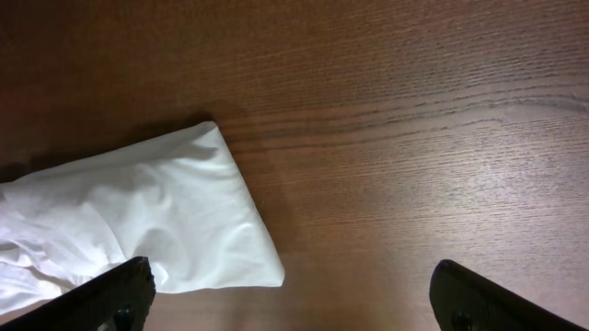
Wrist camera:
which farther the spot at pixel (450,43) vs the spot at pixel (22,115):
The spot at pixel (22,115).
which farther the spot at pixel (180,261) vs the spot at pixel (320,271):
The spot at pixel (320,271).
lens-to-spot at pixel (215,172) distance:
203 mm.
